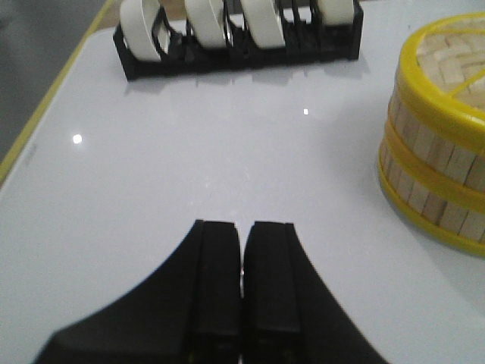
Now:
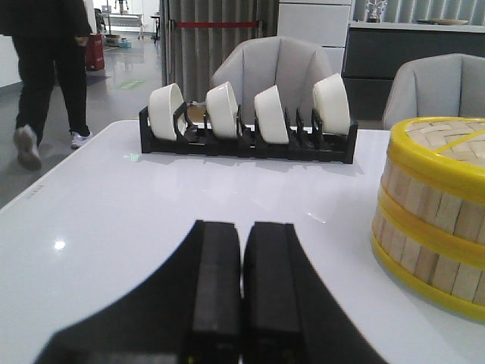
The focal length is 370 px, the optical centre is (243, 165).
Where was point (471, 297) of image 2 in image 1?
[478, 238]
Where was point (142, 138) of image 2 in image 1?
[124, 64]
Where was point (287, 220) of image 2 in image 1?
[290, 153]
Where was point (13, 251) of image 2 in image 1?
[25, 234]
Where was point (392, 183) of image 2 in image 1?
[400, 121]
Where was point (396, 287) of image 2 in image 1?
[403, 225]
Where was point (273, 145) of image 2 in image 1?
[269, 51]
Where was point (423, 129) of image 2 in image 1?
[438, 52]
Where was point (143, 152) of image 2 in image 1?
[129, 79]
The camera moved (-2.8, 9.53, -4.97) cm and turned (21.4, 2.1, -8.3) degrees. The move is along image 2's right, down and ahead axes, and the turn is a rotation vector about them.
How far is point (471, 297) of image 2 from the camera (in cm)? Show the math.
Match in image 1: (478, 238)
Lens distortion: small
Without the rotation = (478, 238) rotated by (-21.4, -2.1, 8.3) degrees = (474, 438)
Shift in y = 438 - 297 = 141 px
Pixels from centre = 438 - 165 = 273 px
Depth = (focal length * move down - pixels from centre * move ahead) / shift = (370 * 9.53 - 273 * (-4.97)) / 141 = (3526.1 - (-1356.81)) / 141 = 4882.91 / 141 = 34.6 cm
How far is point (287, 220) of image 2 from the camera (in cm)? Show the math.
Match in image 1: (290, 153)
Lens distortion: small
Without the rotation = (290, 153) rotated by (-21.4, -2.1, 8.3) degrees = (270, 302)
Shift in y = 302 - 220 = 82 px
Pixels from centre = 302 - 165 = 137 px
Depth = (focal length * move down - pixels from centre * move ahead) / shift = (370 * 9.53 - 137 * (-4.97)) / 82 = (3526.1 - (-680.89)) / 82 = 4206.99 / 82 = 51.3 cm
